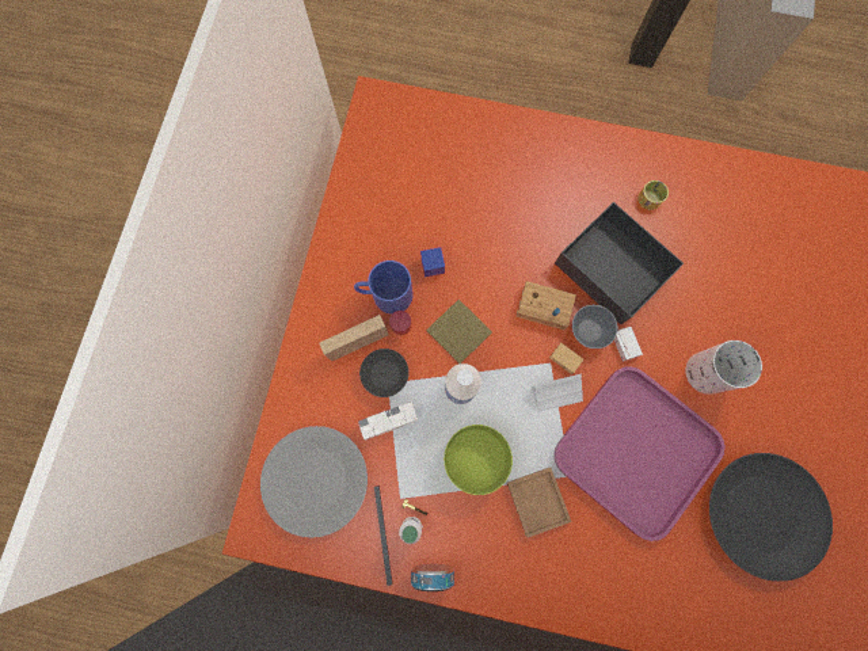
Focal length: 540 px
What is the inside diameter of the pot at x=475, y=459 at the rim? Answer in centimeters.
13.4 cm
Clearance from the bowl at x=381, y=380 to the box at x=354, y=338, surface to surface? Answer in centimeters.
2.5 cm
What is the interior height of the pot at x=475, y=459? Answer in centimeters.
6.4 cm
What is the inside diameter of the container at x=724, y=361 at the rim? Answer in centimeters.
9.1 cm
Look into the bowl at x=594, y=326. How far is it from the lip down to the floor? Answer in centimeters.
3.9 cm
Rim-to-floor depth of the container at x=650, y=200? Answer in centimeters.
3.1 cm
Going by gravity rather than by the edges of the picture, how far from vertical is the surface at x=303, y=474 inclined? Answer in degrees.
90 deg
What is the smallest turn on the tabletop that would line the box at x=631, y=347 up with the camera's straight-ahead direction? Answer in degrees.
18 deg
